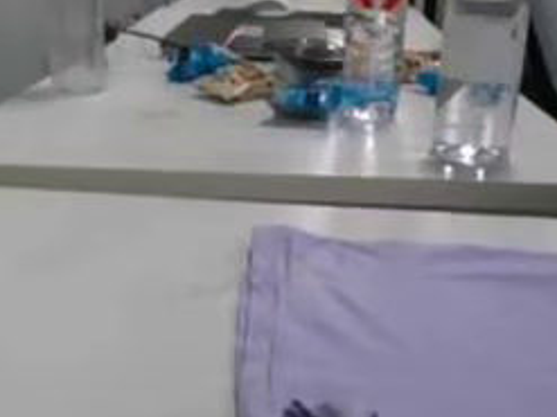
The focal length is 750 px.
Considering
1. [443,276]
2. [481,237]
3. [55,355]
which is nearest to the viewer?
[55,355]

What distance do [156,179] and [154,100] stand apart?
9.79 inches

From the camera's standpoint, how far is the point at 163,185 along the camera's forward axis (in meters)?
0.597

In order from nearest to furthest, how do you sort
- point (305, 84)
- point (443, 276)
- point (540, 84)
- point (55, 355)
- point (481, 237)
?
1. point (55, 355)
2. point (443, 276)
3. point (481, 237)
4. point (305, 84)
5. point (540, 84)

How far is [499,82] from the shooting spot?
602 mm

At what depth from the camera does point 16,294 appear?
0.389 meters

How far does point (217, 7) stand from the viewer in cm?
172.7

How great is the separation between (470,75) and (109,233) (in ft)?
1.040

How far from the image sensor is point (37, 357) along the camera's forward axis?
335 millimetres

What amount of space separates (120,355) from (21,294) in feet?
0.272

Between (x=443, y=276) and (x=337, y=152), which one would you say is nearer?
(x=443, y=276)

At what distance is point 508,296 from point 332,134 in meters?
0.336

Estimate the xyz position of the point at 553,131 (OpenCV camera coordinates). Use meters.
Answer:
(0.275, -0.076, 0.740)

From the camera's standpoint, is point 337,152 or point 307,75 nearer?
point 337,152

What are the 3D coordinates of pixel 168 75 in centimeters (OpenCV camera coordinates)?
(-13.2, -15.8, 92.1)

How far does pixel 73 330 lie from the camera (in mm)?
359

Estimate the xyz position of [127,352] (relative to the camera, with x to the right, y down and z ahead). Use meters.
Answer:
(-0.069, 0.067, 0.341)

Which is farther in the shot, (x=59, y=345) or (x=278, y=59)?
(x=278, y=59)

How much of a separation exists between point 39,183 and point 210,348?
30.9 cm

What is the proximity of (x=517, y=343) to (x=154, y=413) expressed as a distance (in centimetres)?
17.7

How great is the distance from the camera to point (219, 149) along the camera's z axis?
0.652 m

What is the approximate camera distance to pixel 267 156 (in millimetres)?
633

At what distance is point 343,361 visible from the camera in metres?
0.336
